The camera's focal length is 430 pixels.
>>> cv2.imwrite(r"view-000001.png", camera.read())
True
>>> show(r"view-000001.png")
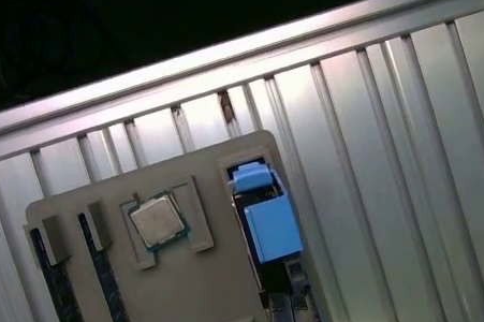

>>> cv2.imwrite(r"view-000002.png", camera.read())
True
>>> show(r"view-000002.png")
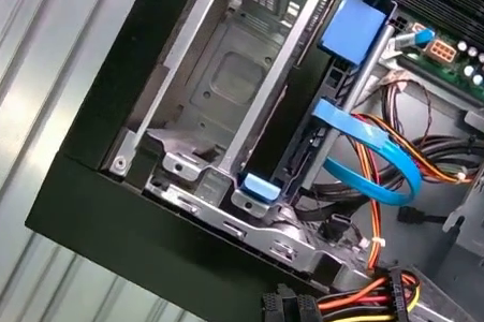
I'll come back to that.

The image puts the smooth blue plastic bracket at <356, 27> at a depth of 7.5in.
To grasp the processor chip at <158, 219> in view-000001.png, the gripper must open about 1.4in.
